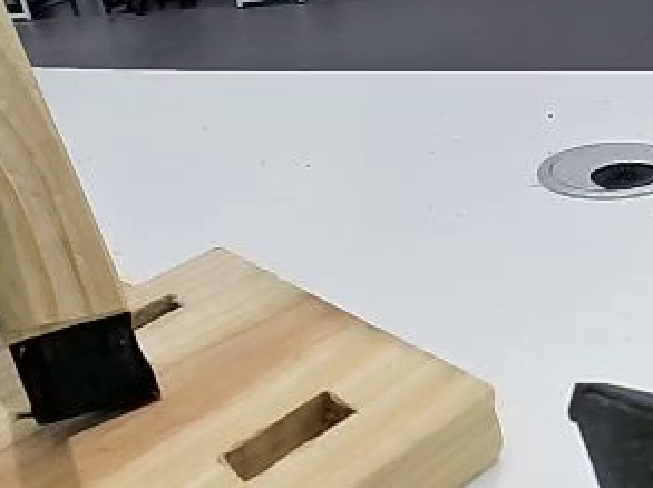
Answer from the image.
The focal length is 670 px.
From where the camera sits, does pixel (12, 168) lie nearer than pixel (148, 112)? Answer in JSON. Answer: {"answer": true}
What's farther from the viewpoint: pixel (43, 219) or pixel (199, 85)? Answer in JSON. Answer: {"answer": "pixel (199, 85)"}
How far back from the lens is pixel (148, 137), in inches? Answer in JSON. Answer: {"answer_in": 19.3}
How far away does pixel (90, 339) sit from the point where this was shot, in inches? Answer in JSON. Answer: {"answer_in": 6.7}
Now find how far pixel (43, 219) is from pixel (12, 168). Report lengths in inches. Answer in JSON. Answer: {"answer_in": 0.5}
